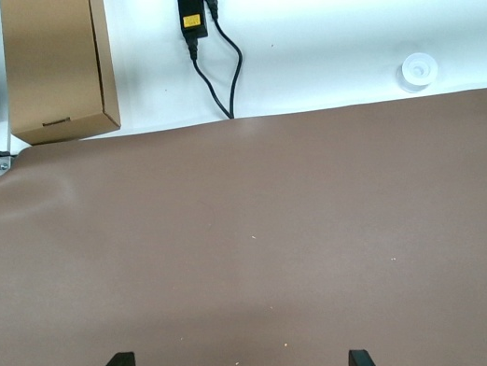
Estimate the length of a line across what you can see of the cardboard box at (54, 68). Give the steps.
True span ≈ 17.3 cm
Edge pixels: (7, 73), (111, 64)
Span in pixels = √((111 − 7)² + (73 − 64)²) = 104 px
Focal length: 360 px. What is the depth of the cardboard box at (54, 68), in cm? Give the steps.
Depth = focal length × true span ÷ span in pixels = 360 × 17.3 ÷ 104 = 59.9 cm
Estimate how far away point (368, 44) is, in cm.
63.4
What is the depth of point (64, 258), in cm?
62.3
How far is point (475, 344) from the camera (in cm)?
54.2
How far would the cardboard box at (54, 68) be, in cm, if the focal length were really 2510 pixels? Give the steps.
Depth = focal length × true span ÷ span in pixels = 2510 × 17.3 ÷ 104 = 417.5 cm
